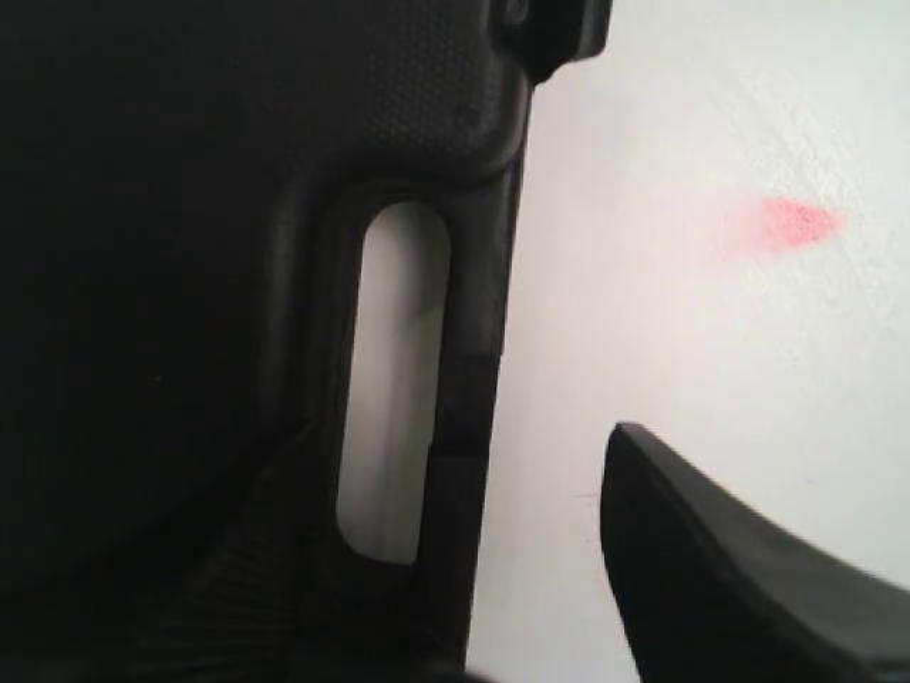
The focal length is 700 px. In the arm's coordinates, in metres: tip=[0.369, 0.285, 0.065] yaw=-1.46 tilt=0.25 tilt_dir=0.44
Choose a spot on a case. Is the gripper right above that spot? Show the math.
Case: pixel (172, 214)
Going straight down, the gripper lands at: (471, 442)
Gap right in the picture ≈ -0.060 m
Gap up in the picture ≈ 0.049 m
Picture right, in the arm's axes = (cos(yaw), sin(yaw)) = (cos(-1.46), sin(-1.46)) = (0.111, -0.994)
Picture up, in the arm's axes = (-sin(yaw), cos(yaw)) = (0.994, 0.111)
Move = gap right · picture right + gap up · picture up = -0.060 · (0.111, -0.994) + 0.049 · (0.994, 0.111) = (0.042, 0.065) m
Target = tip + move = (0.369, 0.285) + (0.042, 0.065) = (0.411, 0.350) m
Length of the move = √(0.042² + 0.065²) = 0.077 m
Lined up (within 0.02 m)? 0.077 ≥ 0.02, so no
